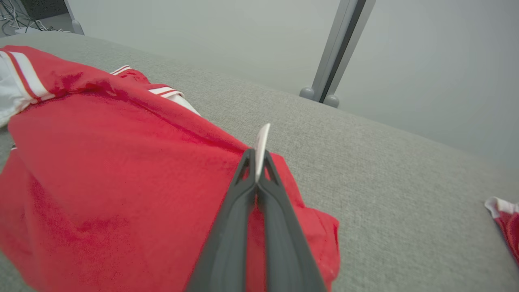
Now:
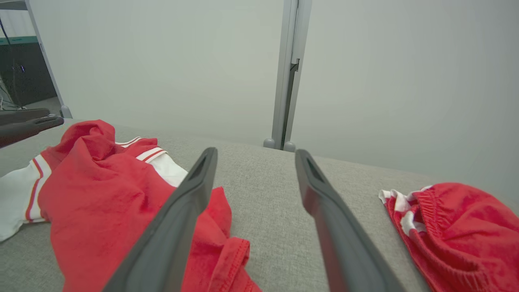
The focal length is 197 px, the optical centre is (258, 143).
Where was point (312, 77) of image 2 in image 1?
[389, 7]
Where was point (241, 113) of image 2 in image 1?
[279, 49]
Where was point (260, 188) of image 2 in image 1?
[318, 167]
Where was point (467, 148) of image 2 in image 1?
out of view
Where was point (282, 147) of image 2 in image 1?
[321, 101]
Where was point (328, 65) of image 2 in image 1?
out of view
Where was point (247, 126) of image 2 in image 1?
[283, 68]
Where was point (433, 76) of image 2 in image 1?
out of view
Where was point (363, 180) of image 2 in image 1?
[459, 173]
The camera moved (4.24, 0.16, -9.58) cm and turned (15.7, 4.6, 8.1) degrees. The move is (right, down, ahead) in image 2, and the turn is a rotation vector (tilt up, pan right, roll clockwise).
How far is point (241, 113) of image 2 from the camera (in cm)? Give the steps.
Match in image 1: (279, 49)
Lens distortion: small
With the camera's turn undone = (279, 49) rotated by (-15.7, -4.6, -8.1) degrees = (253, 108)
Disparity in x = 253 − 241 = 12 px
Pixels from centre = 253 − 258 = -5 px
Depth = (focal length × move right − pixels from centre × move ahead) ÷ disparity = (197 × 4.24 − (-5) × (-9.58)) ÷ 12 = (835.28 − 47.9) ÷ 12 = 787.38 ÷ 12 = 65.6 cm
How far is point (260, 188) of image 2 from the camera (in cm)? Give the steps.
Match in image 1: (318, 167)
Lens distortion: small
With the camera's turn undone = (318, 167) rotated by (-15.7, -4.6, -8.1) degrees = (311, 215)
Disparity in x = 311 − 260 = 51 px
Pixels from centre = 311 − 258 = 53 px
Depth = (focal length × move right − pixels from centre × move ahead) ÷ disparity = (197 × 4.24 − 53 × (-9.58)) ÷ 51 = (835.28 − (-507.74)) ÷ 51 = 1343.02 ÷ 51 = 26.3 cm
